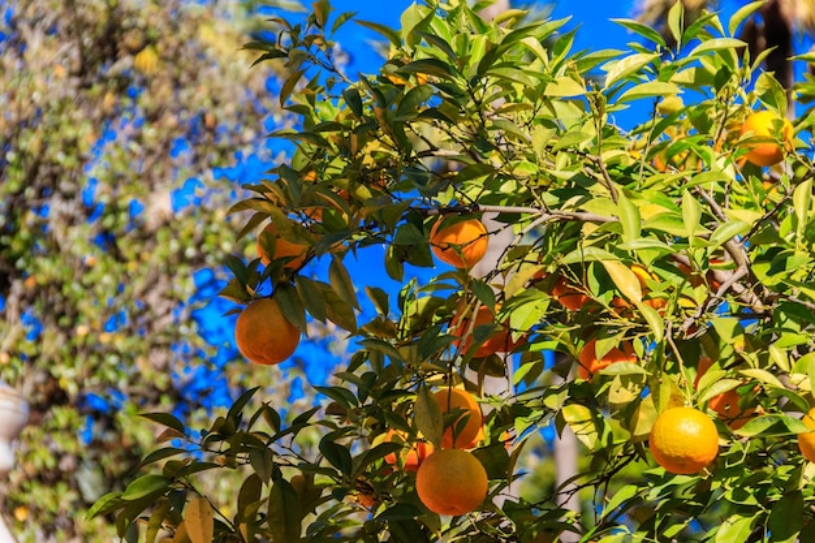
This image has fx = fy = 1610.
Find the distance between the orange fruit at pixel 724,400 and the camera. Tell me briefly.
Answer: That's 5.7 feet.
Along the viewing direction, how far away is the green leaf at pixel 428,416? Tell me briefly.
Answer: 5.0 feet from the camera.
What's the camera depth reading for the surface at 662,289? Tell me briefly.
Answer: That's 5.3 feet.
Distance of the surface at 616,432 from the lens? Tell me briefly.
Answer: Around 5.5 feet.
Quick sanity check: the surface at 807,315 more than 2.4 feet out from the camera?
Answer: yes
Let me know the depth of the surface at 283,289. Tell me briefly.
Answer: Around 5.2 feet.
What is the distance between the orange fruit at pixel 724,400 and the green leaf at pixel 428,416, measured point to point? Tell me briefly.
Answer: About 1.3 feet.
